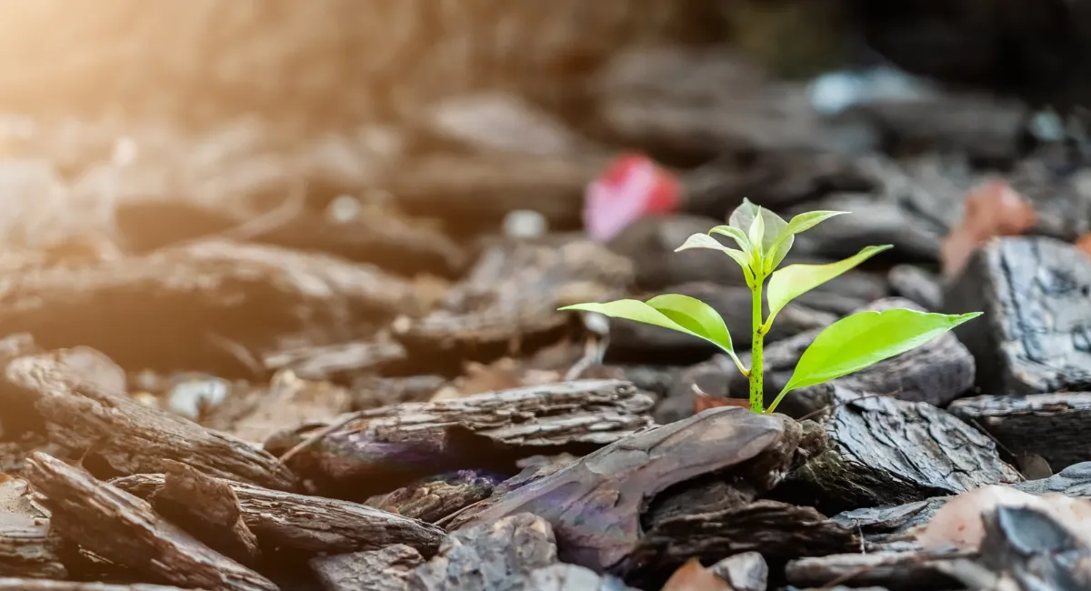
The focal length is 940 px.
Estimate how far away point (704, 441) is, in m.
0.145
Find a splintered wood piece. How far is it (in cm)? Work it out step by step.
Pixel: (469, 432)
Opposite edges: (269, 448), (649, 403)
Apparent size = √((649 - 269)² + (448 - 403)²) = 383 px
True size ≈ 7.2 cm
Distance from the camera = focal length × true size / apparent size = 940 × 7.2 / 383 = 17.7 cm
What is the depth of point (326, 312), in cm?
26.5
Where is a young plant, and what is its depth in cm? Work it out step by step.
Pixel: (784, 288)
Opposite edges: (564, 307), (980, 314)
Apparent size = √((980 - 564)² + (314 - 307)²) = 416 px
True size ≈ 7.1 cm
Distance from the camera = focal length × true size / apparent size = 940 × 7.1 / 416 = 16.0 cm
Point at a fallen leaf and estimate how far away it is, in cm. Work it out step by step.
Pixel: (985, 223)
Opposite edges: (942, 261), (1018, 193)
Apparent size = √((1018 - 942)² + (261 - 193)²) = 102 px
True size ≈ 3.0 cm
Distance from the camera = focal length × true size / apparent size = 940 × 3.0 / 102 = 27.6 cm
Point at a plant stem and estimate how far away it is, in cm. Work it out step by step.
Pixel: (757, 351)
Opposite edges: (757, 277), (757, 412)
Apparent size = 412 - 277 = 135 px
True size ≈ 2.3 cm
Distance from the camera = focal length × true size / apparent size = 940 × 2.3 / 135 = 16.0 cm
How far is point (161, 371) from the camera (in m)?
0.230
